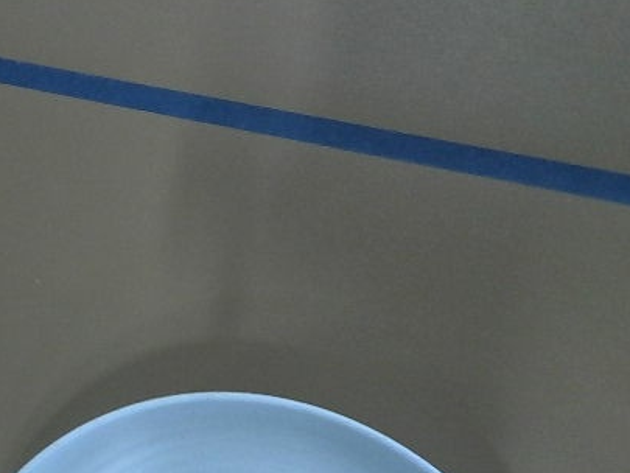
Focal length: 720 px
Depth to point 534,467, please.
10 inches.
Depth to point 335,433, please.
10 inches.
Depth to point 59,282, please.
11 inches.
Depth to point 593,329, please.
10 inches.
Depth to point 49,24, please.
11 inches.
Depth to point 627,196, please.
10 inches.
